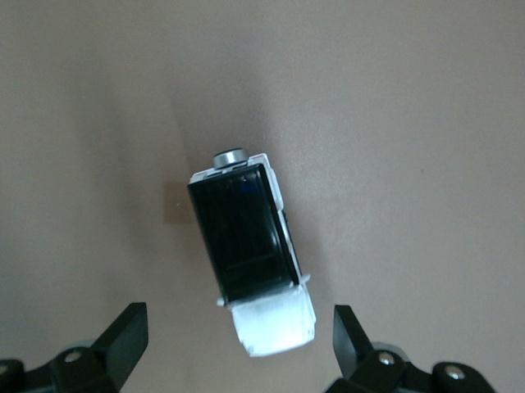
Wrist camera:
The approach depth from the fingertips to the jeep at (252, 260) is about 1.0 centimetres.
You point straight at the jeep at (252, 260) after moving 0.4 centimetres right and 2.5 centimetres up.
